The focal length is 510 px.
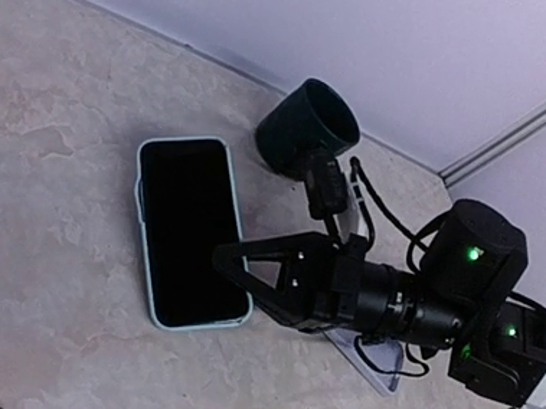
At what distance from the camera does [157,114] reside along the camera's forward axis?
0.47m

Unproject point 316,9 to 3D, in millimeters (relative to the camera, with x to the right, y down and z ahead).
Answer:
(53, -239, 592)

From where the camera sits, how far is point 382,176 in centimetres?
76.8

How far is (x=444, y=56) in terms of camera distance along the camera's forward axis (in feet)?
2.35

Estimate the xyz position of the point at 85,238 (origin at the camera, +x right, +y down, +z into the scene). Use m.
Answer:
(-0.135, 0.025, 0.351)

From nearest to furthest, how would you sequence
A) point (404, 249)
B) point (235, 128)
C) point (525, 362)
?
1. point (525, 362)
2. point (235, 128)
3. point (404, 249)

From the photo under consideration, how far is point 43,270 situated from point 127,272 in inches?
2.62

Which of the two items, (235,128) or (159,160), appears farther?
(235,128)

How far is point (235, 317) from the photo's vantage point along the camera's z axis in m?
0.38

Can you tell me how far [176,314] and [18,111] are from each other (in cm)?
19.9

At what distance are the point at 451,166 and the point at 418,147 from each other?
13.4 centimetres

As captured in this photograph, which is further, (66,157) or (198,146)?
(198,146)

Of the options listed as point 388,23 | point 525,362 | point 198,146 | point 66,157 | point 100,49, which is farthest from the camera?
point 388,23

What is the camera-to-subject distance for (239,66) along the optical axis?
25.44 inches

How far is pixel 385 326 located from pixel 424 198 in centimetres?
52.4

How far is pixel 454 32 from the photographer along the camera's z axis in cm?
67.5

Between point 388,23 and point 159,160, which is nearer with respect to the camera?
point 159,160

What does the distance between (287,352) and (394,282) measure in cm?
12.7

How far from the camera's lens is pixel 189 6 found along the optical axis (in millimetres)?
549

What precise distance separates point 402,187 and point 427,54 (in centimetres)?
22.1

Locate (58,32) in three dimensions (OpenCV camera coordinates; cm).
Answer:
(-20.1, -16.1, 43.0)

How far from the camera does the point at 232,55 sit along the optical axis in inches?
24.72

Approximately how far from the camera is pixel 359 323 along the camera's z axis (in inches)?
14.35
